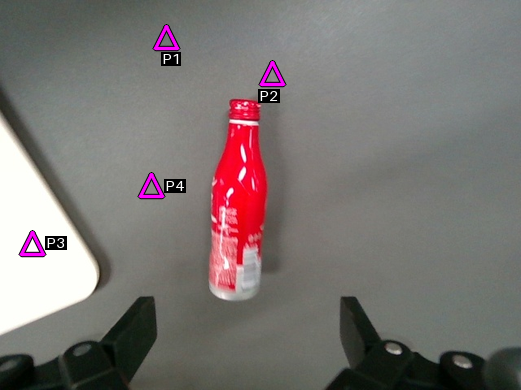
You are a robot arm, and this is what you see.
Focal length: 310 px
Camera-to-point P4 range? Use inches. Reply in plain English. Somewhere near 12.6 in.
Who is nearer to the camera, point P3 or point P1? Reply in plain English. Point P1 sits closer.
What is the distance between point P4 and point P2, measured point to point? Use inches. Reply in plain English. Roughly 6.5 in.
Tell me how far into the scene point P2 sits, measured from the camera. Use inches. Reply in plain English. Roughly 11.5 in from the viewpoint.
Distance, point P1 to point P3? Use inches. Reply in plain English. Estimated: 10.1 in.
